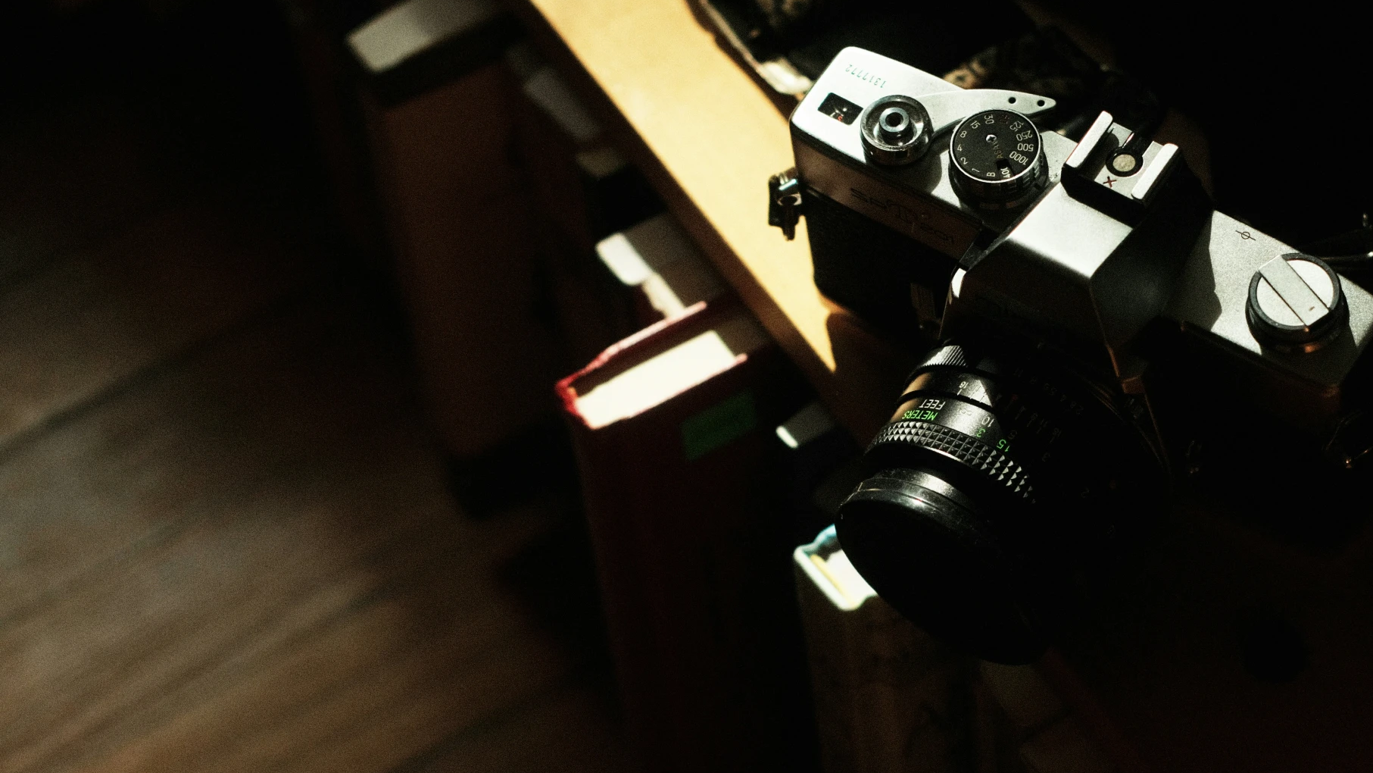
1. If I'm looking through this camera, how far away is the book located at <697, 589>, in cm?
74.4 cm
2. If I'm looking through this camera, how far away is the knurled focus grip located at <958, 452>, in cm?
58.3 cm
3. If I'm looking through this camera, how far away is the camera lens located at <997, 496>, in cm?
58.2 cm
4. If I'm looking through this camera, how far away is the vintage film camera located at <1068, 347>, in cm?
59.2 cm
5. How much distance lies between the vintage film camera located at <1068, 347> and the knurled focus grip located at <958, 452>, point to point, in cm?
3.4 cm
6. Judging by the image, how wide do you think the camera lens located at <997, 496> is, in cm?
6.4 cm
